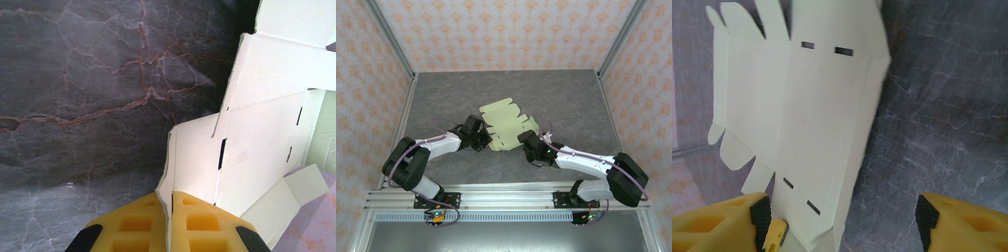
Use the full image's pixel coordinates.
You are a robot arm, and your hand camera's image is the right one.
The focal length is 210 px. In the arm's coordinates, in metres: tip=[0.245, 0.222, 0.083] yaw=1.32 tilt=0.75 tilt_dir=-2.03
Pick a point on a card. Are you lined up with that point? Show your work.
Card: pixel (814, 115)
Spot straight below the gripper: (910, 151)
Gap right in the picture ≈ -0.091 m
Gap up in the picture ≈ 0.011 m
Picture right, in the arm's axes = (cos(yaw), sin(yaw)) = (cos(1.32), sin(1.32)) = (0.248, 0.969)
Picture up, in the arm's axes = (-sin(yaw), cos(yaw)) = (-0.969, 0.248)
Move = gap right × picture right + gap up × picture up = -0.091 × (0.248, 0.969) + 0.011 × (-0.969, 0.248) = (-0.033, -0.085) m
Goal = tip + move = (0.245, 0.222) + (-0.033, -0.085) = (0.212, 0.137) m
Length of the move = √((-0.033)² + (-0.085)²) = 0.091 m
Lined up (within 0.02 m)? 0.091 ≥ 0.02, so no
